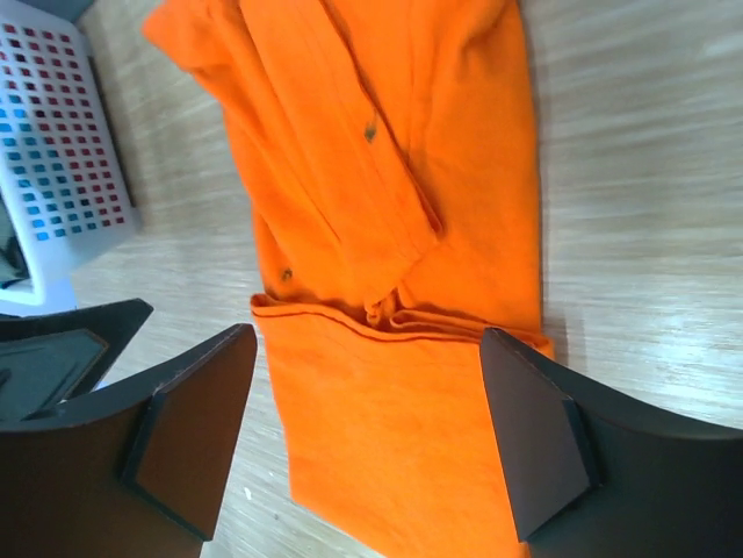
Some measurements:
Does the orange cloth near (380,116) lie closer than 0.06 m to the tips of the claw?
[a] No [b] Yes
a

